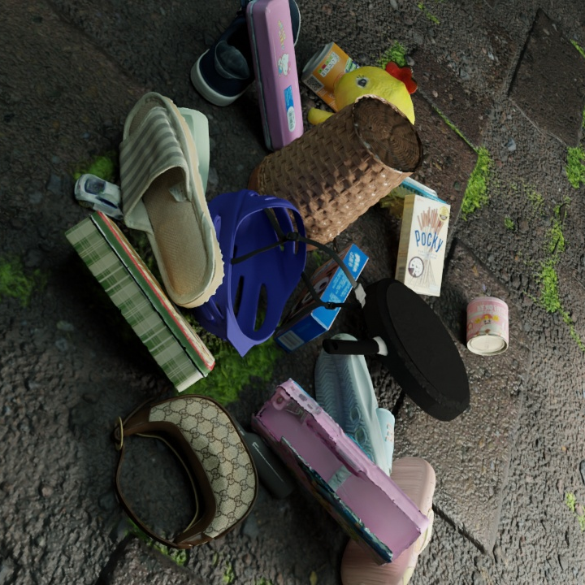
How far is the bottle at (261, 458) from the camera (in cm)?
86.9
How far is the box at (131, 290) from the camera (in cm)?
80.3
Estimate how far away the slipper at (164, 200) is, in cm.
84.1
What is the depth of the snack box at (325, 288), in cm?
99.3
